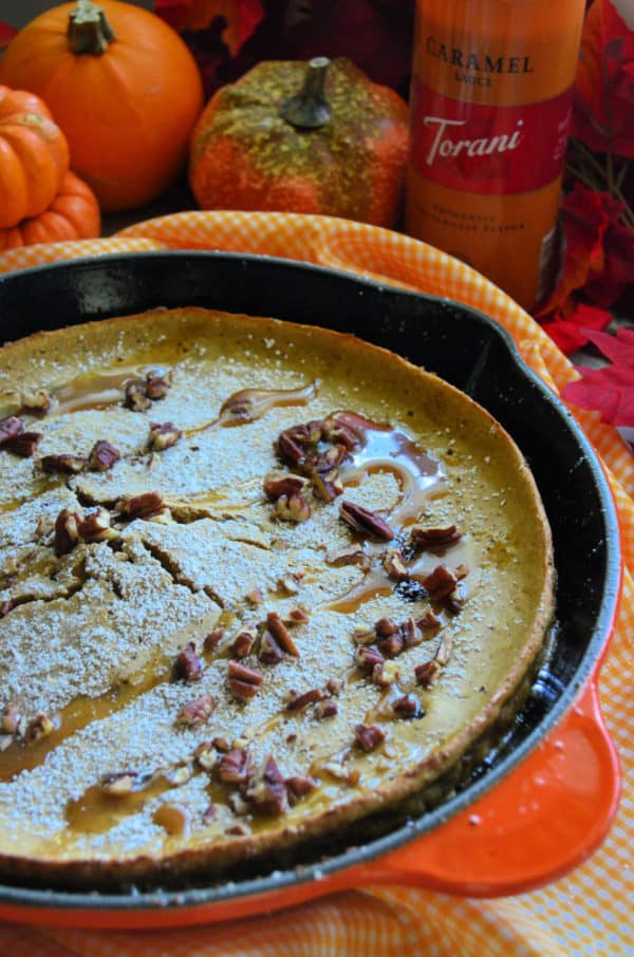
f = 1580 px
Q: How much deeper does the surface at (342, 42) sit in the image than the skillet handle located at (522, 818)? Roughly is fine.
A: 32 cm.
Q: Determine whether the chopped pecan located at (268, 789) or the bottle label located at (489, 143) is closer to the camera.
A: The chopped pecan.
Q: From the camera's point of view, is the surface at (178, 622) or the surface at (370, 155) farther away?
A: The surface at (370, 155).
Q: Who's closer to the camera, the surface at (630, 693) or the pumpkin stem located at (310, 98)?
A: The surface at (630, 693).
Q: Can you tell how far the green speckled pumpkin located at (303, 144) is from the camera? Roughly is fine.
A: 72 cm.
